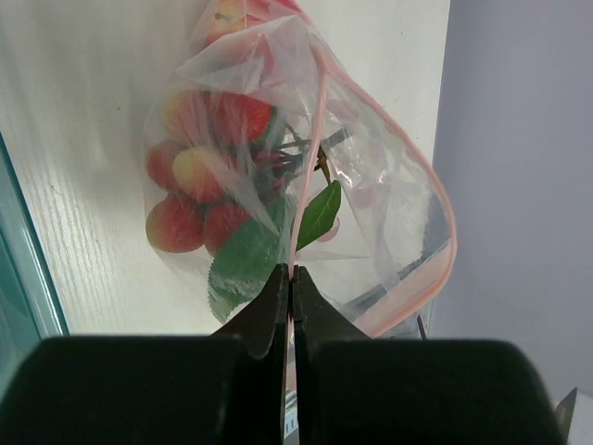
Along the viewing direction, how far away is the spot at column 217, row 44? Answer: 0.307 metres
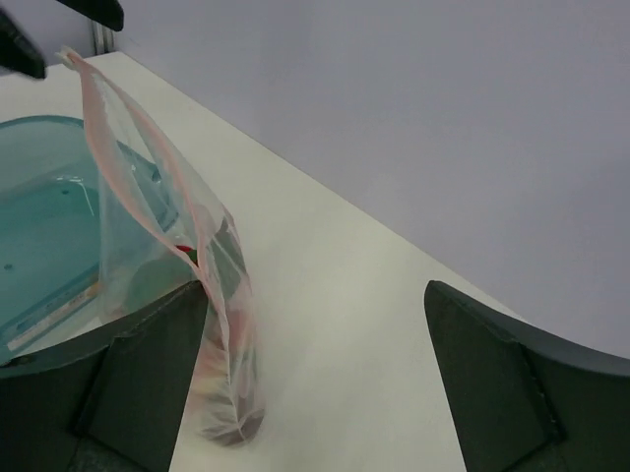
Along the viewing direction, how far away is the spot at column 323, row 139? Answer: 0.655 metres
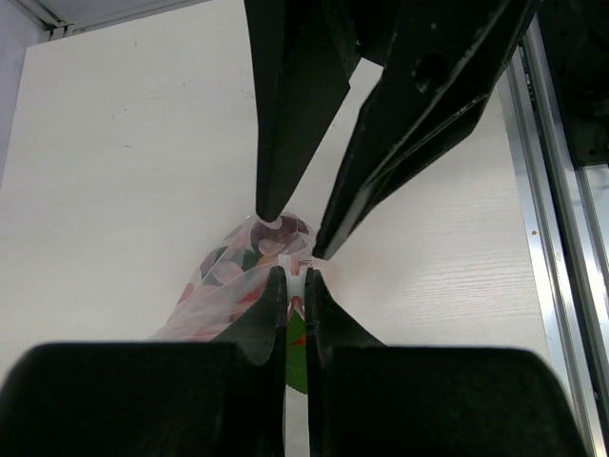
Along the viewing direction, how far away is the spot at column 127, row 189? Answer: 0.503 metres
